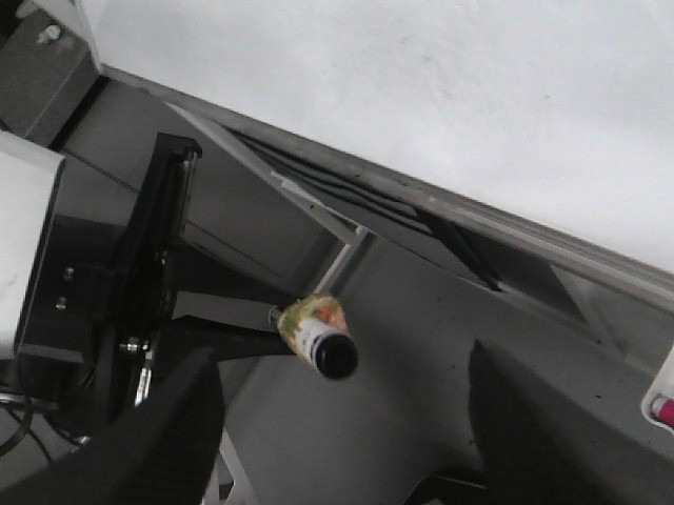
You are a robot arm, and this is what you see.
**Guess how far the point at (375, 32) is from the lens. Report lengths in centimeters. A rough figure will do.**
approx. 31 centimeters

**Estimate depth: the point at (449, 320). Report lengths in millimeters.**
approx. 1232 millimeters

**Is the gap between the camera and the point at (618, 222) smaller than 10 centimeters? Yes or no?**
no

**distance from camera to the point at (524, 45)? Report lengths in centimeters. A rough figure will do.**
approx. 24 centimeters

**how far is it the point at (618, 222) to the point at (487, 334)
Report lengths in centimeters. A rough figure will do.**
approx. 97 centimeters

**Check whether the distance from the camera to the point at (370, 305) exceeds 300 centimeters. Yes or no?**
no

